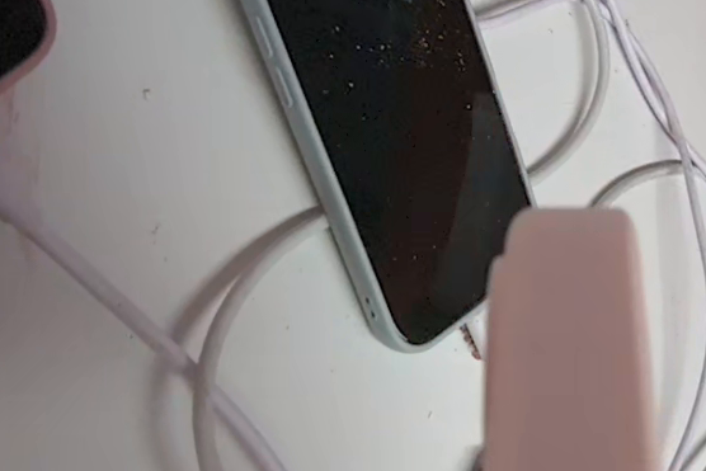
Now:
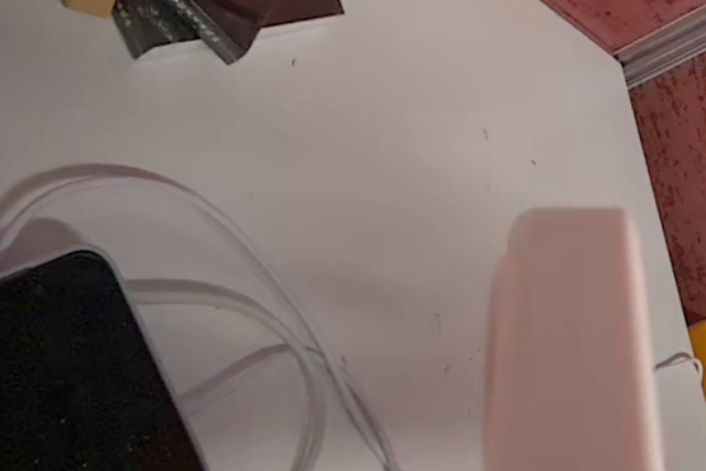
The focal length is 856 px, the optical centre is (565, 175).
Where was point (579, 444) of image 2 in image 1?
moved
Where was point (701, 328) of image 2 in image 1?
out of view
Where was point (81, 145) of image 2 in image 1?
out of view
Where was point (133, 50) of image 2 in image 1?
out of view
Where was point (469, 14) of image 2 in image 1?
out of view
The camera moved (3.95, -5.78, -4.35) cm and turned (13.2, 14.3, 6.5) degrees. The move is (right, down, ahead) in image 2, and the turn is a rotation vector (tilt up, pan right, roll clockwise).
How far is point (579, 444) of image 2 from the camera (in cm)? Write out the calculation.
Same point in image 1: it moved, so can't triangulate
Depth ≈ 6.9 cm
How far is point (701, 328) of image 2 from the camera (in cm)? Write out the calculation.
Same point in image 1: out of view, so can't triangulate
Depth ≈ 84.8 cm
